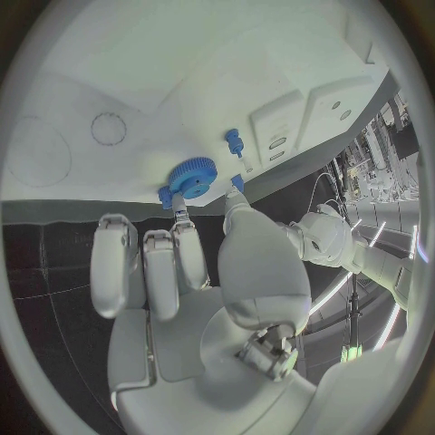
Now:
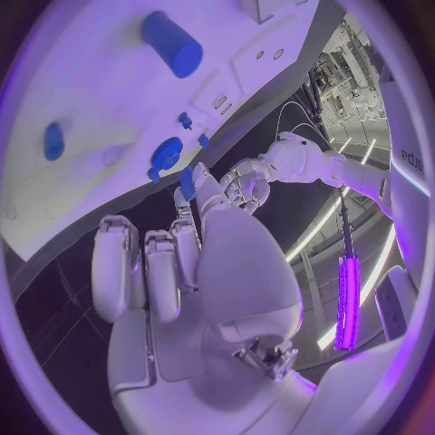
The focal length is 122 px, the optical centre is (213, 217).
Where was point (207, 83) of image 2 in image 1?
[279, 104]
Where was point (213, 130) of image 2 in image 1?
[251, 175]
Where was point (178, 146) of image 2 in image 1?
[210, 173]
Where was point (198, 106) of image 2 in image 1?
[257, 131]
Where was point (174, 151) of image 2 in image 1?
[203, 178]
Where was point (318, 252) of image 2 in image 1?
[313, 331]
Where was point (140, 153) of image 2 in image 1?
[156, 155]
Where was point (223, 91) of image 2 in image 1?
[288, 129]
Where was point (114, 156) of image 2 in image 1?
[113, 133]
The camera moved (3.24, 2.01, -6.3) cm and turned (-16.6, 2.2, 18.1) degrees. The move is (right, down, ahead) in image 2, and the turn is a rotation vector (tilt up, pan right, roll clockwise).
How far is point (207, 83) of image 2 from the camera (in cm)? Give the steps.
Same point in image 1: (279, 104)
Lens distortion: too large to triangulate
Depth by eye ≈ 11.6 cm
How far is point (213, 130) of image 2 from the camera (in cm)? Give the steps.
Same point in image 1: (251, 175)
Lens distortion: too large to triangulate
Depth by eye ≈ 27.2 cm
